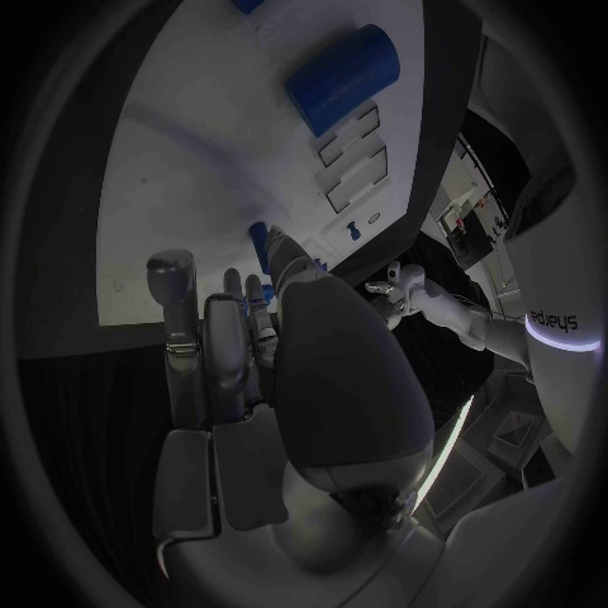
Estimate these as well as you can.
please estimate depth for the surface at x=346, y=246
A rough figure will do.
Maybe 313 millimeters.

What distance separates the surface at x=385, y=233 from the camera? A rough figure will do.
Roughly 364 millimeters from the viewpoint.

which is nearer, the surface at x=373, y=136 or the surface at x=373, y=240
the surface at x=373, y=136

